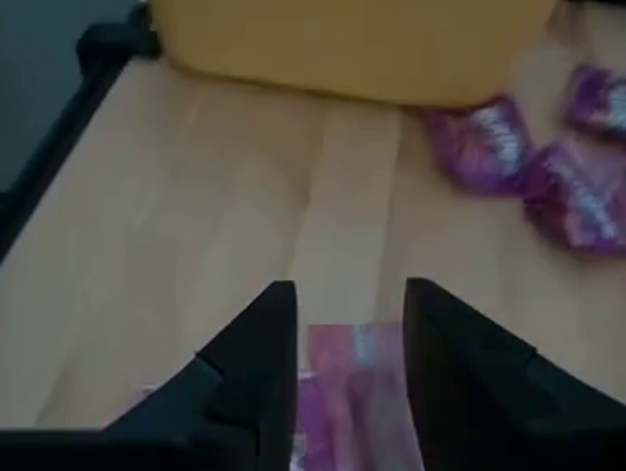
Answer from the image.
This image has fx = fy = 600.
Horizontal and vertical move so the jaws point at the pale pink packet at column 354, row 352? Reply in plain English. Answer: Go 2.4 cm to the right and 11.2 cm down.
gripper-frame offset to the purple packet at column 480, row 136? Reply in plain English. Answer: In gripper coordinates, the offset from the fingertips to the purple packet at column 480, row 136 is 11.2 cm to the right, 3.5 cm down and 26.1 cm forward.
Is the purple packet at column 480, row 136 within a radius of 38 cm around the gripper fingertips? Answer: Yes
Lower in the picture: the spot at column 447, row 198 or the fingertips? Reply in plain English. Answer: In the picture, the fingertips appear lower than the spot at column 447, row 198.
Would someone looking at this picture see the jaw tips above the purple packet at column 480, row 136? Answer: No.
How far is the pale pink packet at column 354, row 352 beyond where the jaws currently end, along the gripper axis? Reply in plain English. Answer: Looks like 14.5 cm.
